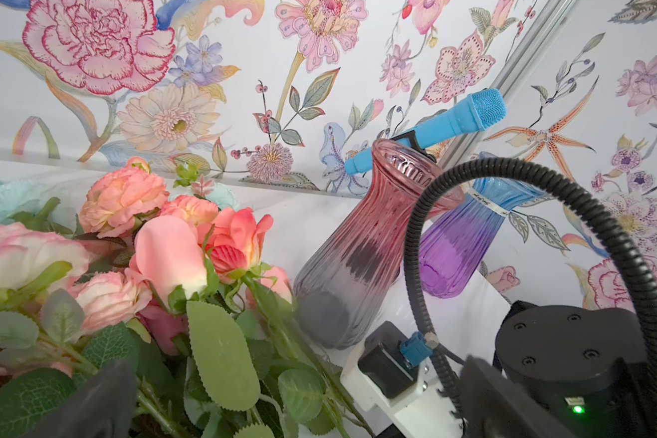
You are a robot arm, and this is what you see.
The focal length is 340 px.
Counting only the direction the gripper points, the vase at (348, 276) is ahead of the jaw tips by 21.3 centimeters.
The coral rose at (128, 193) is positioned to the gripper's left.
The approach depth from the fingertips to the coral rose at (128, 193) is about 18.3 centimeters.
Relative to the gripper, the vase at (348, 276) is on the right.
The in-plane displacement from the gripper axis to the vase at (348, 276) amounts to 5.2 centimeters right and 14.7 centimeters down.
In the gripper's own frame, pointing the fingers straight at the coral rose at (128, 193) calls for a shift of 14.0 centimeters left and 3.9 centimeters down.
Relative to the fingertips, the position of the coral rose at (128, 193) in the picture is higher.
